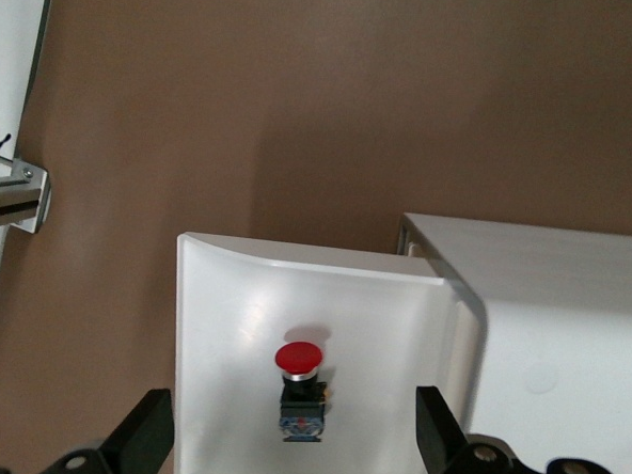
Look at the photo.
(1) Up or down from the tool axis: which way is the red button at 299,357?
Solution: Down
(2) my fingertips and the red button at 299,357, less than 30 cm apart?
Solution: Yep
